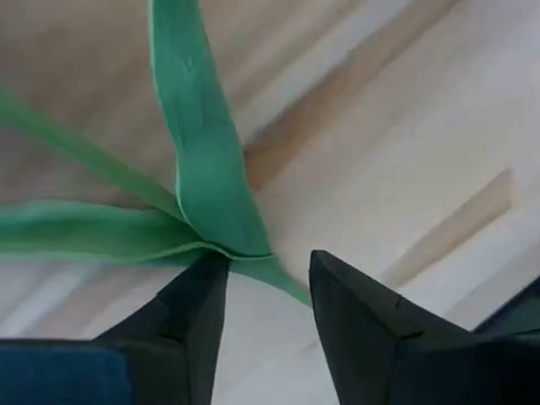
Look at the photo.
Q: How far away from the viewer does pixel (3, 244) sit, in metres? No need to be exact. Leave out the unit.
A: 0.07
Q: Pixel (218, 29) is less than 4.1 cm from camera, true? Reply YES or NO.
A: NO
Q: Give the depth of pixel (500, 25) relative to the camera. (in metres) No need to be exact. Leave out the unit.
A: 0.11
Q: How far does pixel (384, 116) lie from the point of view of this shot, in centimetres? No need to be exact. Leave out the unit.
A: 11
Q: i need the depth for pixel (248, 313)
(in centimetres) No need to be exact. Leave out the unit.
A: 13
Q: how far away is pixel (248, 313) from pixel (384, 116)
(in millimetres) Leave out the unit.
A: 80
